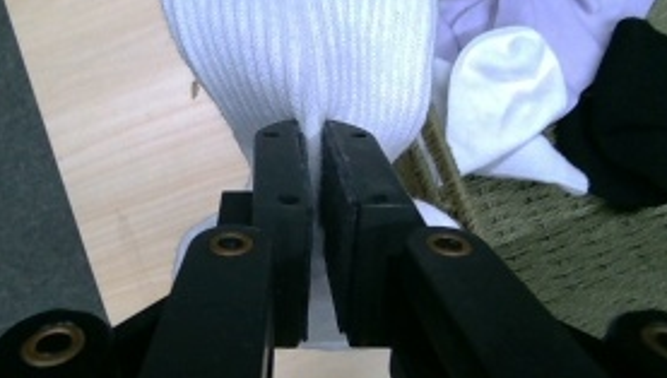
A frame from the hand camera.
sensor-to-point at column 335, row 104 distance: 139mm
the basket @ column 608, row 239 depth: 378mm
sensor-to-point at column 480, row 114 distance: 338mm
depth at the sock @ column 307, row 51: 132mm
